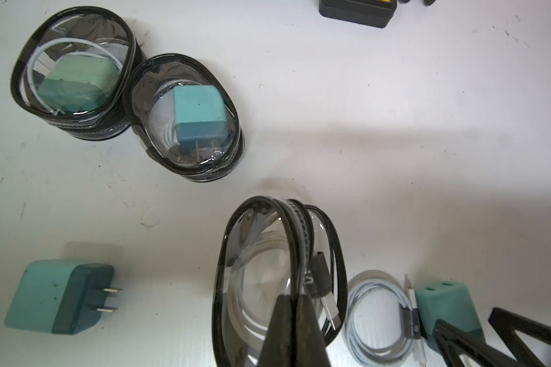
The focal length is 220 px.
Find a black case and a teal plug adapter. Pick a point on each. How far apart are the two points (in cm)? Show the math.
Black case: pixel (346, 7), depth ≈ 25.4 cm
Teal plug adapter: pixel (64, 288), depth ≈ 14.9 cm
Gap across the image ≈ 33.3 cm
Depth gap = 25.4 - 14.9 = 10.5 cm
Distance = sqrt(gap across the image^2 + depth gap^2) = sqrt(33.3^2 + 10.5^2) = 34.9 cm
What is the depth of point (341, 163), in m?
0.225
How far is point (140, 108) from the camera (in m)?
0.181
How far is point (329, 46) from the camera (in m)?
0.258
